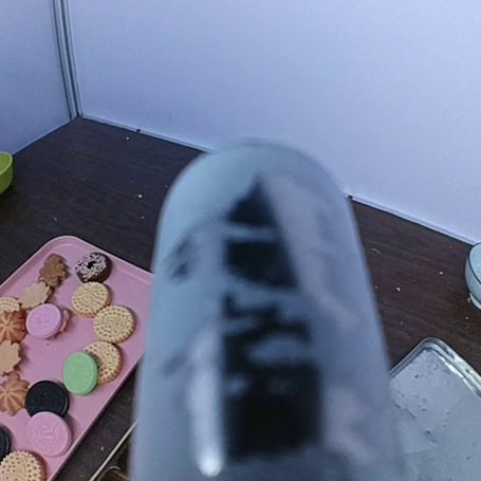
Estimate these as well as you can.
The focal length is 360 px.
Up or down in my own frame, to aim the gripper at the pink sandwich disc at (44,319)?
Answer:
down
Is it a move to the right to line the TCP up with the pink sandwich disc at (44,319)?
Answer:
No
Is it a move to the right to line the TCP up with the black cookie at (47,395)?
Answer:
No
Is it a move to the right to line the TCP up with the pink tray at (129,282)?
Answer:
No
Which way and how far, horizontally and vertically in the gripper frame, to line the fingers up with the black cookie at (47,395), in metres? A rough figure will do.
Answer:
left: 0.20, down: 0.18
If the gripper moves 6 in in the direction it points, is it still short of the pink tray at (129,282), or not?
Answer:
Yes
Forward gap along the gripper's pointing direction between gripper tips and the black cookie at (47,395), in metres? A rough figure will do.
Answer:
0.14
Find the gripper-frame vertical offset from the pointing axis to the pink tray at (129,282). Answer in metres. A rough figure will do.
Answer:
down: 0.14
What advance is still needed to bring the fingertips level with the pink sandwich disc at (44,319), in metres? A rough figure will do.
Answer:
0.21
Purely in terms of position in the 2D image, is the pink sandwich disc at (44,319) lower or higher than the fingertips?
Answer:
Higher
